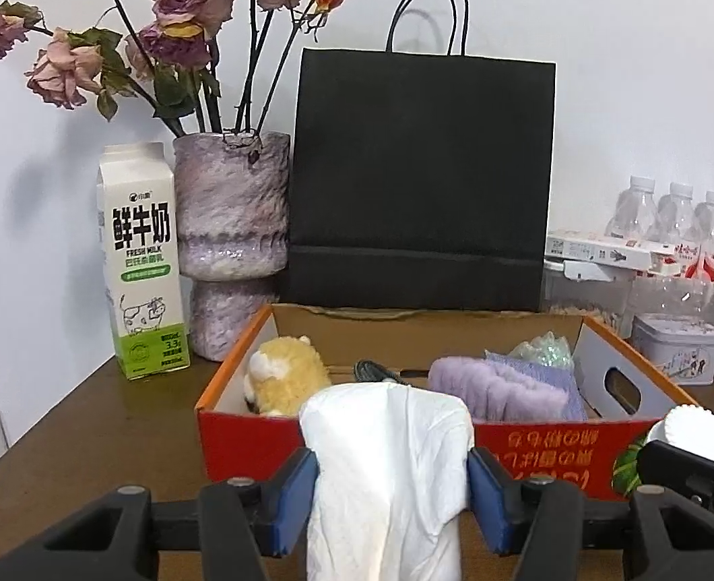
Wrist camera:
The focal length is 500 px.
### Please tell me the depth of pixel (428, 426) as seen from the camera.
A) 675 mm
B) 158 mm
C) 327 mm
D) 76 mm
B) 158 mm

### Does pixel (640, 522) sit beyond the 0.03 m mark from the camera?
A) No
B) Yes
B) Yes

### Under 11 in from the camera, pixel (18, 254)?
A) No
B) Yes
A) No

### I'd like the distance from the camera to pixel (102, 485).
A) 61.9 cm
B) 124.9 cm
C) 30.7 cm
C) 30.7 cm

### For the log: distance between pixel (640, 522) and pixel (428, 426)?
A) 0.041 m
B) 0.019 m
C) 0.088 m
C) 0.088 m

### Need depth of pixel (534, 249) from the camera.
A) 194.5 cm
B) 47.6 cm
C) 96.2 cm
B) 47.6 cm

